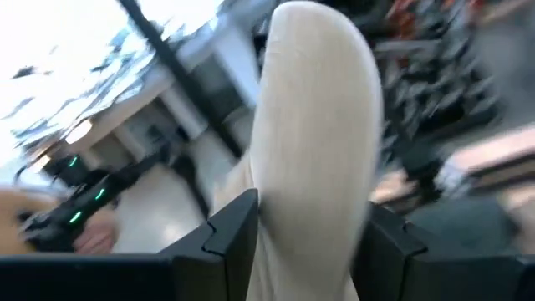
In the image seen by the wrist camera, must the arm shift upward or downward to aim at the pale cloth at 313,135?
Up

